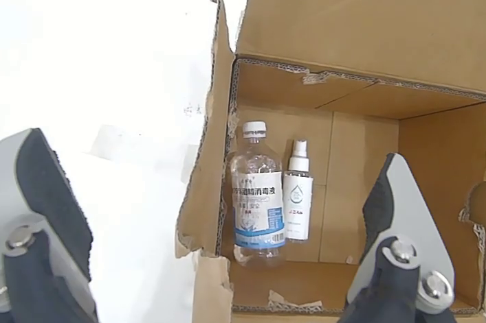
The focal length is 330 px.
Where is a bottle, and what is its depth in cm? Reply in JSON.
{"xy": [256, 168], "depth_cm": 40.3}
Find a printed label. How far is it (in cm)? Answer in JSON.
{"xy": [259, 226], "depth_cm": 39.0}
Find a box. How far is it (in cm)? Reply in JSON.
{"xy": [372, 45], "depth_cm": 30.3}
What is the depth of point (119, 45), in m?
0.45
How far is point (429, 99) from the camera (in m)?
0.38
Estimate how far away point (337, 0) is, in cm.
27.1
